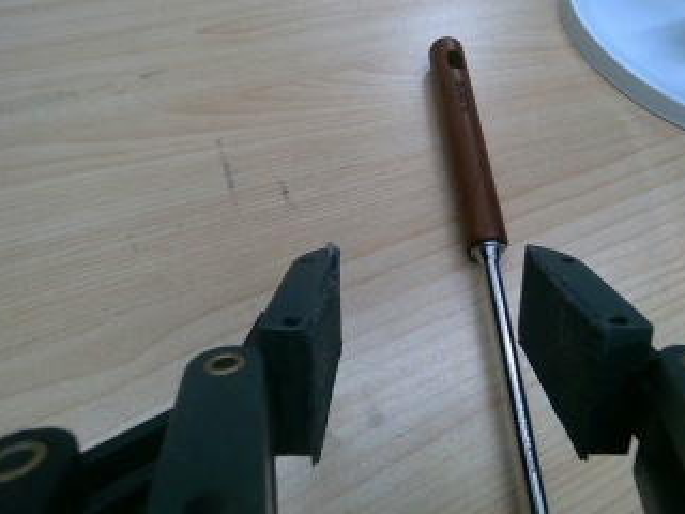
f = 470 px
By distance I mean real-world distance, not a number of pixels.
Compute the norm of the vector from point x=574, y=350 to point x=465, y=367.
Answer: 3.7 inches.
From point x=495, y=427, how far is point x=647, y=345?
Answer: 3.9 inches.
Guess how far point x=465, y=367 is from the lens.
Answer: 6.6 inches.
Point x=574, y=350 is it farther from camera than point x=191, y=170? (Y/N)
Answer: N.
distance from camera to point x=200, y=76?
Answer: 9.5 inches.
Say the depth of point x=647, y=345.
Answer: 2.7 inches.
